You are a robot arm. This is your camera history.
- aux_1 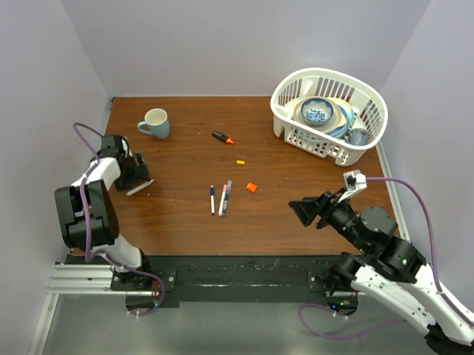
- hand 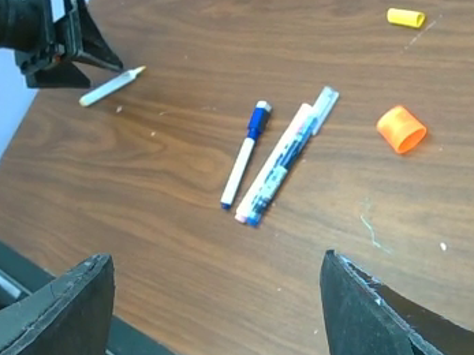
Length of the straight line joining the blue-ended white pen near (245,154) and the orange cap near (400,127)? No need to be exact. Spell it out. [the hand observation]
Fifteen centimetres

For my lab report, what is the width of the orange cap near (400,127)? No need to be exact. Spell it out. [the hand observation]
Four centimetres

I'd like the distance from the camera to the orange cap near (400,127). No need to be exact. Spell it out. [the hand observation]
Forty-one centimetres

